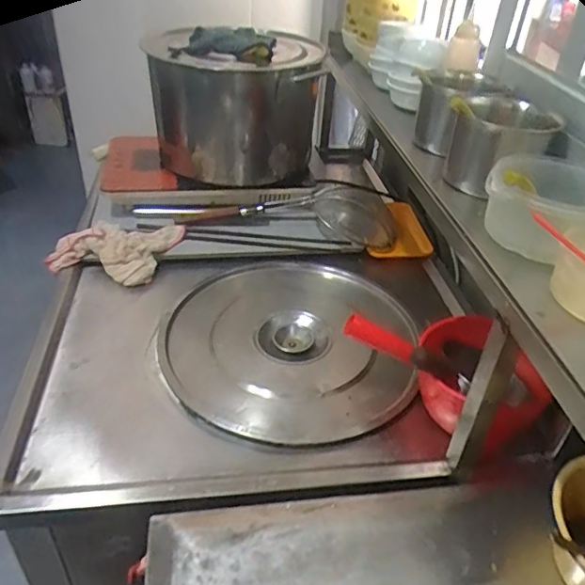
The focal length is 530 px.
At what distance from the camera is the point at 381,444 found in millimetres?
668

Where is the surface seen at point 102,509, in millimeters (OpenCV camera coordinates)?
(-207, 236, 583)

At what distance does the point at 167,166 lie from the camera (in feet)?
4.113

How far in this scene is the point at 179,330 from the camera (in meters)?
0.832

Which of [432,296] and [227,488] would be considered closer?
[227,488]

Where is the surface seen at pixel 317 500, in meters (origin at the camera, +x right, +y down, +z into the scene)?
(0.027, 0.227, 0.584)

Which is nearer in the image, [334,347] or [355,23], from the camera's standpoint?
[334,347]

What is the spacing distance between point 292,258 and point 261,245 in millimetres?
70

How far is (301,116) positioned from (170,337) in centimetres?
51.3

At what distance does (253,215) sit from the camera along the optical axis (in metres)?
1.064

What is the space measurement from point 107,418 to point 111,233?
417mm

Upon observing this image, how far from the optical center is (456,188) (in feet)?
2.318

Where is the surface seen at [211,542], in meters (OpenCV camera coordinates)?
(-0.082, 0.250, 0.536)

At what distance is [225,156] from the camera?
1.168 metres

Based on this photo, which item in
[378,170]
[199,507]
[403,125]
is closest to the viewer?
[199,507]

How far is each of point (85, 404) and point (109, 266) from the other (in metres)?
0.306

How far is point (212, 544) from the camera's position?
53.4 cm

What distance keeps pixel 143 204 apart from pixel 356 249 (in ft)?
1.518

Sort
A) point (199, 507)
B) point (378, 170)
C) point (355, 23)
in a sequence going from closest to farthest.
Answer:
point (199, 507), point (355, 23), point (378, 170)

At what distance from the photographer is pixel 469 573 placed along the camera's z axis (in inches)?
20.95

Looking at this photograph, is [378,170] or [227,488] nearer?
[227,488]

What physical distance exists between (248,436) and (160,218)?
608 millimetres

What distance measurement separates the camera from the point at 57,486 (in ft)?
2.039
